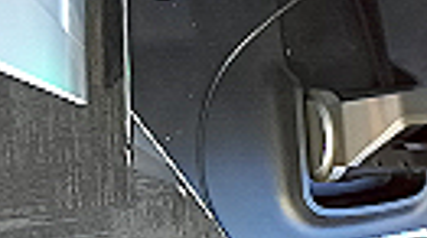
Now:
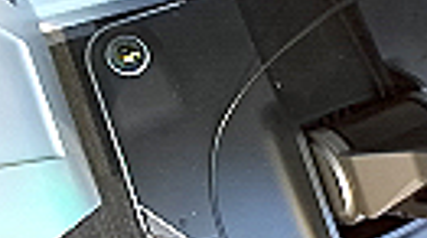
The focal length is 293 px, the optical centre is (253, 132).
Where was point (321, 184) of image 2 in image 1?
[306, 140]
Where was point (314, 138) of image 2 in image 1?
[311, 94]
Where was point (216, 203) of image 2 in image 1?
[203, 132]
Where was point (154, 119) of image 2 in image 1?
[168, 39]
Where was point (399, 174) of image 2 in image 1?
[384, 115]
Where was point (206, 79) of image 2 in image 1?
[226, 22]
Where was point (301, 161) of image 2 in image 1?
[293, 116]
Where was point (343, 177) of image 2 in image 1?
[330, 127]
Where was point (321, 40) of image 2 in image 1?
[337, 28]
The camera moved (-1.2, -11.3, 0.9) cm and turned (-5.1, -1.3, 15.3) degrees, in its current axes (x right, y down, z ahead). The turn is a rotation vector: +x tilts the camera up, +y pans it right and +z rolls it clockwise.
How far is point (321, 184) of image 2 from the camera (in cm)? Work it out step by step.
Same point in image 1: (306, 140)
Lens distortion: small
Without the rotation = (306, 140) rotated by (5.1, 1.3, -15.3) degrees = (310, 99)
Shift in y = 99 - 184 = -85 px
Pixels from centre = 99 - 132 = -33 px
Depth = (focal length * move down - pixels from centre * move ahead) / shift = (293 * (-11.3) - (-33) * 0.9) / (-85) = (-3310.9 - (-29.7)) / (-85) = -3281.2 / (-85) = 38.6 cm
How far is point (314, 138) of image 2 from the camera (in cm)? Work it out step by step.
Same point in image 1: (311, 94)
Lens distortion: small
Without the rotation = (311, 94) rotated by (5.1, 1.3, -15.3) degrees = (303, 52)
Shift in y = 52 - 138 = -86 px
Pixels from centre = 52 - 132 = -80 px
Depth = (focal length * move down - pixels from centre * move ahead) / shift = (293 * (-11.3) - (-80) * 0.9) / (-86) = (-3310.9 - (-72)) / (-86) = -3238.9 / (-86) = 37.7 cm
